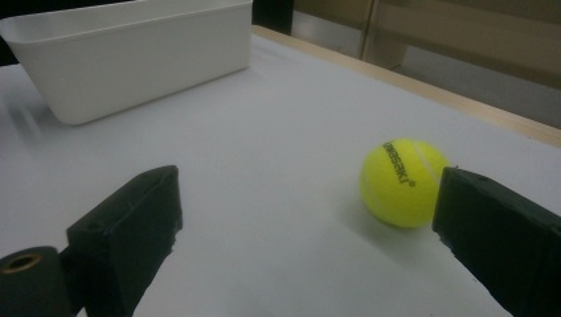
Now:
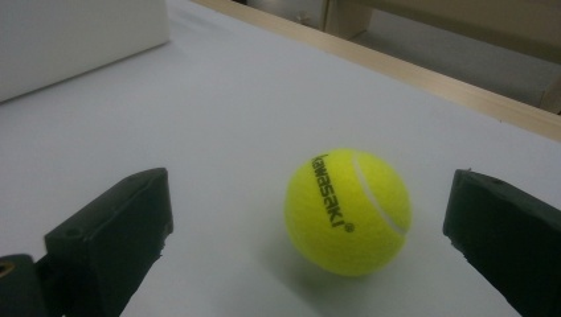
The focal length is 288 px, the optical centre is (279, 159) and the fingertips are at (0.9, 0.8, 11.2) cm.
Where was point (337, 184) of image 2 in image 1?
[403, 156]
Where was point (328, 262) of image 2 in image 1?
[395, 210]
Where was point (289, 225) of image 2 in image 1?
[364, 187]
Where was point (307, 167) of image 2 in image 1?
[379, 148]
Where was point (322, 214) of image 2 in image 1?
[393, 175]
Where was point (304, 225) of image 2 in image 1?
[379, 184]
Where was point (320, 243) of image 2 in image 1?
[391, 195]
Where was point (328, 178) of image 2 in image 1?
[397, 153]
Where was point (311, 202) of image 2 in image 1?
[385, 168]
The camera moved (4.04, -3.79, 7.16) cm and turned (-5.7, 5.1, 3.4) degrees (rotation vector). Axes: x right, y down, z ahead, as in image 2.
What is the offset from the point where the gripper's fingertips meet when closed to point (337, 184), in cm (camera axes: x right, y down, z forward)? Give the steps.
Same point in image 1: (403, 156)
Lens distortion: small
With the camera's turn undone = (403, 156) rotated by (5.7, -5.1, -3.4) degrees = (373, 121)
Disparity in y = 121 - 184 = -63 px
Pixels from centre = 121 - 159 = -38 px
Depth = (focal length × move down - pixels from centre × move ahead) / disparity = (288 × (-3.79) - (-38) × 7.16) / (-63) = (-1091.52 - (-272.08)) / (-63) = -819.44 / (-63) = 13.0 cm
Right of the camera = (x - centre x) × depth / focal length = (337 - 279) × 13.0 / 288 = 2.6 cm
Down from the camera = (y - centre y) × depth / focal length = (184 - 159) × 13.0 / 288 = 1.1 cm
Offset = (right, down, depth) - fingertips = (2.6, 1.1, 13.0) - (0.9, 0.8, 11.2) = (1.7, 0.3, 1.8) cm
Between the fingers? no
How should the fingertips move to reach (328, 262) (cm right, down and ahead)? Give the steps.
Same point in image 1: (395, 210)
Lens distortion: small
With the camera's turn undone = (395, 210) rotated by (5.7, -5.1, -3.4) degrees = (367, 174)
Disparity in y = 174 - 262 = -88 px
Pixels from centre = 174 - 159 = 15 px
Depth = (focal length × move down - pixels from centre × move ahead) / disparity = (288 × (-3.79) - 15 × 7.16) / (-88) = (-1091.52 - 107.4) / (-88) = -1198.92 / (-88) = 13.6 cm
Right of the camera = (x - centre x) × depth / focal length = (328 - 279) × 13.6 / 288 = 2.3 cm
Down from the camera = (y - centre y) × depth / focal length = (262 - 159) × 13.6 / 288 = 4.9 cm
Offset = (right, down, depth) - fingertips = (2.3, 4.9, 13.6) - (0.9, 0.8, 11.2) = (1.4, 4.1, 2.4) cm
Between the fingers? no
